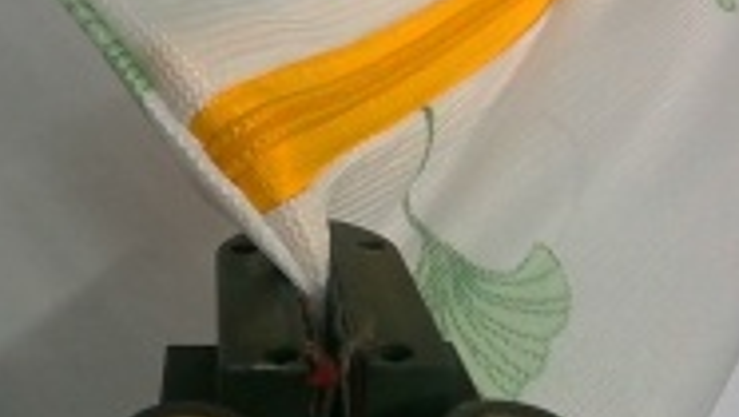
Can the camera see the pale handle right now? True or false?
False.

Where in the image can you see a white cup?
White cup not visible.

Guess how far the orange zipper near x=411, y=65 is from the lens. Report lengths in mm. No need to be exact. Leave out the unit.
181

